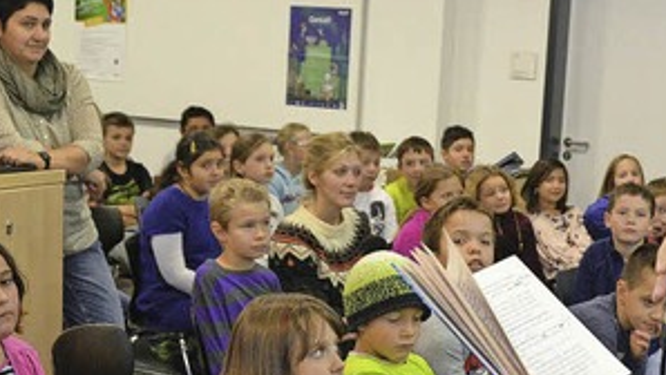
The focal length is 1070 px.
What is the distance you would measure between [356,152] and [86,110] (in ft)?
3.18

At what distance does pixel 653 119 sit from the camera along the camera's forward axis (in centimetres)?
641

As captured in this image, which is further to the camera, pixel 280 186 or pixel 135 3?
pixel 135 3

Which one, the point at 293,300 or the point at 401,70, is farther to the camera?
the point at 401,70

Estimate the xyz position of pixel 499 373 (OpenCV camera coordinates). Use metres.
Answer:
(0.16, 0.18, 1.03)

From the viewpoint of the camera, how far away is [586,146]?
658 cm

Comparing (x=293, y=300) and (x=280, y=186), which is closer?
(x=293, y=300)

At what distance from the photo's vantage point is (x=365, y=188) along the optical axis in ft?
15.8

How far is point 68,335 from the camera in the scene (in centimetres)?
295

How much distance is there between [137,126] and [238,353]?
540 cm

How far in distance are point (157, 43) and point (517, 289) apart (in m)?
6.19

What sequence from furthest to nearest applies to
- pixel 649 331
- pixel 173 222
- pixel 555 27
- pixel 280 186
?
1. pixel 555 27
2. pixel 280 186
3. pixel 173 222
4. pixel 649 331

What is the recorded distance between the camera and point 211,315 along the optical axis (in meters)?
3.26

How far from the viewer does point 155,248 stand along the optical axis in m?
4.34

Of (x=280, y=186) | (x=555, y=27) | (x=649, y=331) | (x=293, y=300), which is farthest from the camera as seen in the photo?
(x=555, y=27)

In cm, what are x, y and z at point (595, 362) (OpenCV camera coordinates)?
(41, 27, 162)

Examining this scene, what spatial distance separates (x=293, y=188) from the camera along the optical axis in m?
5.49

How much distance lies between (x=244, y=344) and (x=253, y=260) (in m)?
1.20

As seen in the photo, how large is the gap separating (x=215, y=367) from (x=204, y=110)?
151 inches

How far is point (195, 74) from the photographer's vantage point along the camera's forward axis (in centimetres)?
732

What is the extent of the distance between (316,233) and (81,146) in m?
0.85

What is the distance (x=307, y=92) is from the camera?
692 cm

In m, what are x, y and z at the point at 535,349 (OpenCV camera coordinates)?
(0.25, 0.20, 1.32)
